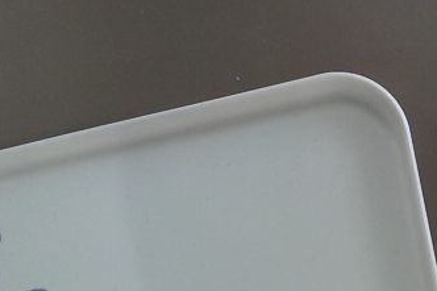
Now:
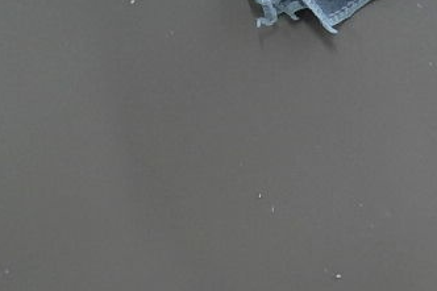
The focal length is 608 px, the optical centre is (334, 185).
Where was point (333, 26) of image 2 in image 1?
out of view
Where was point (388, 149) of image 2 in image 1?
out of view
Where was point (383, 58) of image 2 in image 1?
out of view
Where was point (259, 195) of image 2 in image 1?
out of view
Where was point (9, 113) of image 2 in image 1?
out of view
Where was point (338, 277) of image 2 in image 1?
out of view
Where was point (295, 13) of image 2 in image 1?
out of view
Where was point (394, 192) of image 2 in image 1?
out of view
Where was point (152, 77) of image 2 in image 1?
out of view
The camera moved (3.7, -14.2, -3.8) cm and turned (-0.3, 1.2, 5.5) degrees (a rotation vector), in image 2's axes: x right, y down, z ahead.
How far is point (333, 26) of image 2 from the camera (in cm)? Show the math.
Same point in image 1: out of view, so can't triangulate
Estimated depth ≈ 33.2 cm
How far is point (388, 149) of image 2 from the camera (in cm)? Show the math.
Same point in image 1: out of view, so can't triangulate
Estimated depth ≈ 32.2 cm
